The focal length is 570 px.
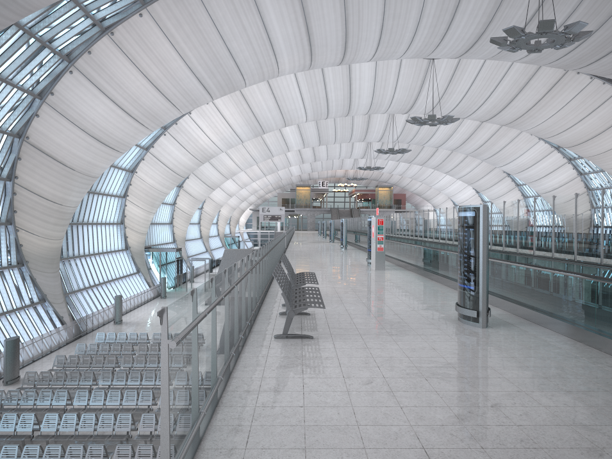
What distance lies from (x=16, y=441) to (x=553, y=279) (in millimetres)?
15996

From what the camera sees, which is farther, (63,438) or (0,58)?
(0,58)

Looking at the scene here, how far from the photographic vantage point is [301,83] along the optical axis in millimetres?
44808

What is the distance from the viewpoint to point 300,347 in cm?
725

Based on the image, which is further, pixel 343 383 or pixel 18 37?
pixel 18 37

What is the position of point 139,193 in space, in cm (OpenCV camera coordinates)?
(-1405, -306, 4805)

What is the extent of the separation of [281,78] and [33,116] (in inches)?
829

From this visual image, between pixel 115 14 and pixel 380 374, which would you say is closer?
pixel 380 374

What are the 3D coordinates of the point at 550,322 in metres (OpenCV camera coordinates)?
(3.68, 1.40, 8.54)

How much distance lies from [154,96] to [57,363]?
14091 millimetres

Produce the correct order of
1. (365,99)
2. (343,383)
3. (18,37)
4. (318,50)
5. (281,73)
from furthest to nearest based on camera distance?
(365,99), (281,73), (318,50), (18,37), (343,383)

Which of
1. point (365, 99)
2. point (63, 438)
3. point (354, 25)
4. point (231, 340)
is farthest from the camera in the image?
point (365, 99)

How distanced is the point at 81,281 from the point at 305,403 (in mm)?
35692

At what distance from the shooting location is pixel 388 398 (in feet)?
16.8

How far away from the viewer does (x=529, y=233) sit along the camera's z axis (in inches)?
524

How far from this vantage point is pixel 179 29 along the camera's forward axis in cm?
2682

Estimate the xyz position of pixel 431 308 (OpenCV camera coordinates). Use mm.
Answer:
(2347, 1478, 10612)

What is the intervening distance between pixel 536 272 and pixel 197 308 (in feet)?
21.8

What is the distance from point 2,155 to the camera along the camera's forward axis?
2709 centimetres

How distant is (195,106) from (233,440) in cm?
3143

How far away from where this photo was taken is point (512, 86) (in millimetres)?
45651

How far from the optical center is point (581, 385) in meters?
5.57

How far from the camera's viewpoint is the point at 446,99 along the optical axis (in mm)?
48332
